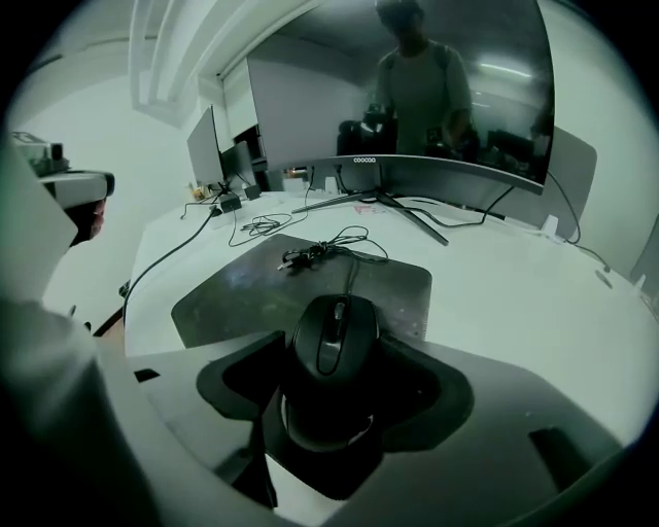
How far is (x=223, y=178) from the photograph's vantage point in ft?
2.07

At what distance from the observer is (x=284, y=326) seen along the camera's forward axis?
128mm

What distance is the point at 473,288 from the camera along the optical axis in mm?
136

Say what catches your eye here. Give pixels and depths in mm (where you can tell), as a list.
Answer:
- white desk (515,299)
- wide curved monitor (432,92)
- computer mouse (332,344): 80 mm

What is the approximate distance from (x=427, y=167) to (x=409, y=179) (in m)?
0.15

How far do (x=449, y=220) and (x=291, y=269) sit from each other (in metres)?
0.31

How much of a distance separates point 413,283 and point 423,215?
0.682 feet

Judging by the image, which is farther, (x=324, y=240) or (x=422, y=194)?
(x=422, y=194)

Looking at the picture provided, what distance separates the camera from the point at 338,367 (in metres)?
0.07

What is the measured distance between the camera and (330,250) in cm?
21.3

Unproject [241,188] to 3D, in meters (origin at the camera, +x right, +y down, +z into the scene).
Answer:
(-0.504, -0.408, 0.775)

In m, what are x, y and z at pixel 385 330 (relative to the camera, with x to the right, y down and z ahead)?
(0.046, 0.058, 0.117)

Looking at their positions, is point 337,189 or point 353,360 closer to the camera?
point 353,360

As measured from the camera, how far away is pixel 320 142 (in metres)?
0.28

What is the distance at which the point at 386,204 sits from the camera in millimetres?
327

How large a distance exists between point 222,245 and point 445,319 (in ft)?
1.21

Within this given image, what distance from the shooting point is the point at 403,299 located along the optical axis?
139 mm

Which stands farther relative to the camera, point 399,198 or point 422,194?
point 399,198
